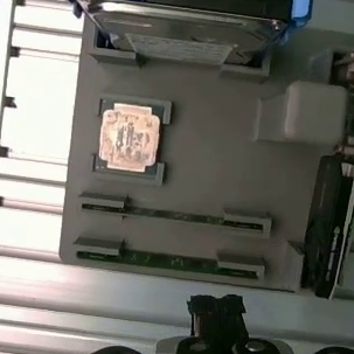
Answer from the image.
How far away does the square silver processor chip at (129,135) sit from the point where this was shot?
34.4 cm
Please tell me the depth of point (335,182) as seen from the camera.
29.2 cm
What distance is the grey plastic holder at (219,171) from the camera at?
35.9 cm
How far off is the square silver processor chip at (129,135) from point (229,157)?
7.9 cm
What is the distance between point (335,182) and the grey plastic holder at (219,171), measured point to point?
9.7 cm
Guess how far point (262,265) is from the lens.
34.5 cm
